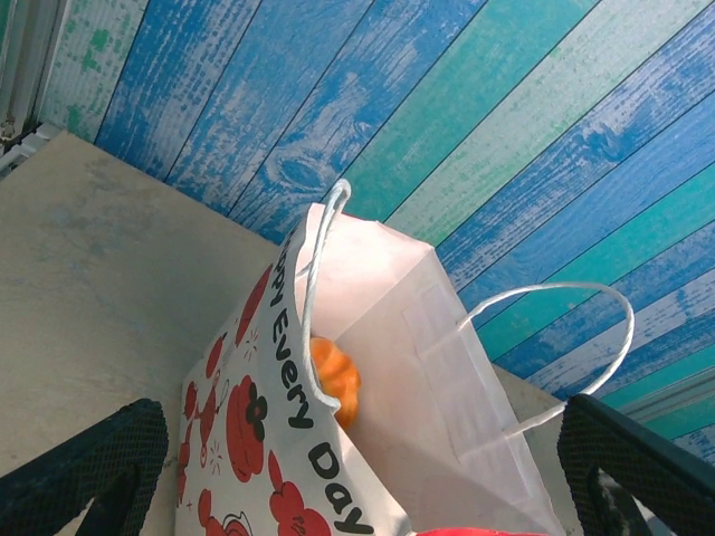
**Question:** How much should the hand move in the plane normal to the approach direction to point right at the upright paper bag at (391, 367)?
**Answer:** 2.4 cm right, 16.1 cm down

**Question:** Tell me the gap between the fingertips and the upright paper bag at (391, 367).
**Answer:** 26.7 cm

